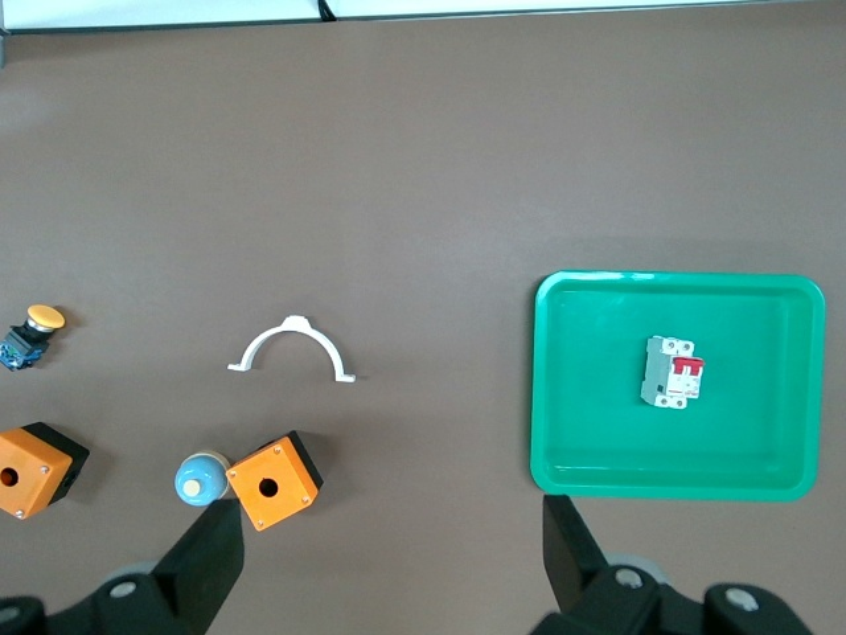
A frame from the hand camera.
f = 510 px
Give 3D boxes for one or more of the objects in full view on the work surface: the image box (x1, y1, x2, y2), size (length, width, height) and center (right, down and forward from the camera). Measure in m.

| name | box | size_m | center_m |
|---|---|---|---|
| white plastic arch | [227, 315, 356, 382] | [0.147, 0.072, 0.018] | [-0.153, 0.034, 0.614] |

